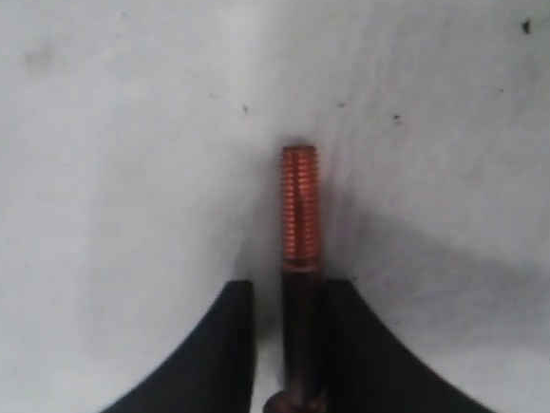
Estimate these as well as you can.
Estimate the distance between the camera and the copper bolt at pixel (300, 207).
a: 11.0 centimeters
b: 5.4 centimeters
a

Estimate the distance between the camera and point (100, 171).
a: 24.9 centimeters
b: 12.3 centimeters
b

Estimate the distance between the camera and point (35, 121).
a: 12.2 centimeters
b: 17.8 centimeters
a

Estimate the distance between the camera and point (398, 249).
a: 11.7 centimeters
b: 17.3 centimeters
a

Estimate the distance between the camera and point (5, 189).
a: 5.9 centimeters
b: 12.7 centimeters
c: 2.7 centimeters
d: 27.5 centimeters
b

Estimate the distance between the camera and point (39, 156).
a: 7.2 centimeters
b: 4.2 centimeters
c: 12.4 centimeters
c

